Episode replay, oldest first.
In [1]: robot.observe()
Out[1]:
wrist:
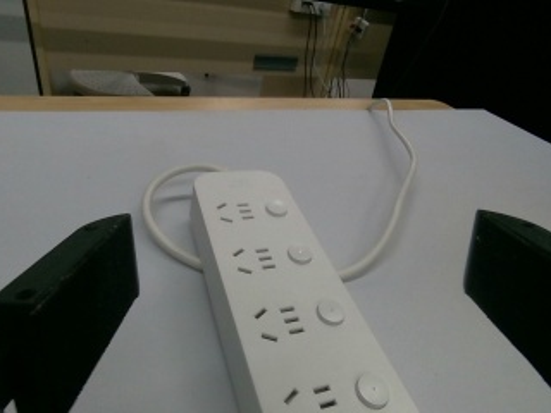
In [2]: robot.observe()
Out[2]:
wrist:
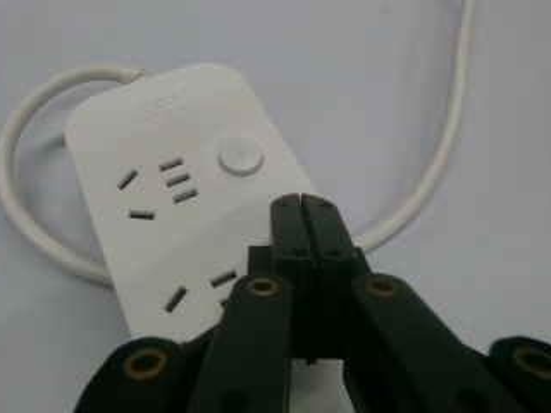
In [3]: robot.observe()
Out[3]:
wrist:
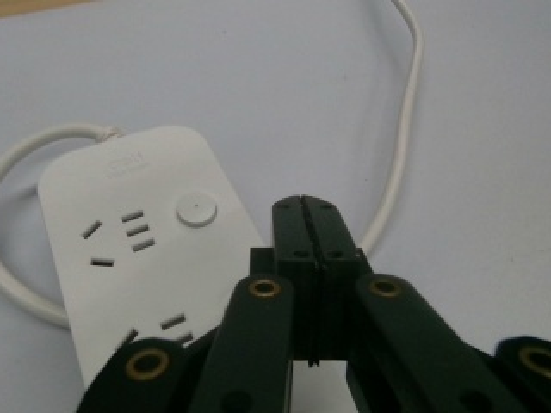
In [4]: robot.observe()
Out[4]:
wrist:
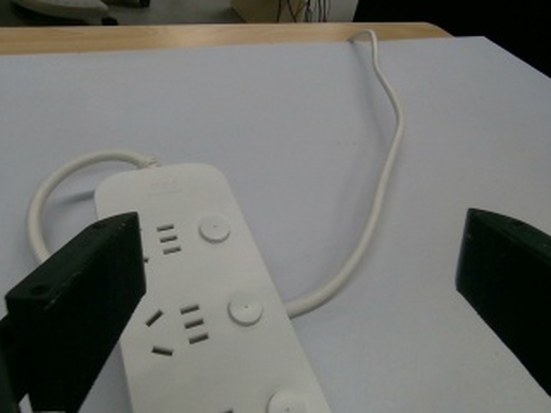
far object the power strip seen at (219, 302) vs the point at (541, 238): power strip seen at (219, 302)
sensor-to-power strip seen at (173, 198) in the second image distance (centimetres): 11.6
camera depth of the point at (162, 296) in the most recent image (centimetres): 15.3
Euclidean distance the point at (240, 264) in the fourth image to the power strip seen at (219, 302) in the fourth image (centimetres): 2.1
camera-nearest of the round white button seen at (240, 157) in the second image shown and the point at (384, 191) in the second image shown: round white button seen at (240, 157) in the second image shown
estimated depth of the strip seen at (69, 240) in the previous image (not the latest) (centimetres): 12.5
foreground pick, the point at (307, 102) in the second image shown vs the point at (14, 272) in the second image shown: point at (14, 272) in the second image shown
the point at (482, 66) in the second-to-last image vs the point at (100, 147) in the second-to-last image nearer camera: point at (100, 147) in the second-to-last image
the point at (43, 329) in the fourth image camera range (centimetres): 6.0
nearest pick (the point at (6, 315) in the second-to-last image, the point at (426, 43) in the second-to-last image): point at (6, 315) in the second-to-last image
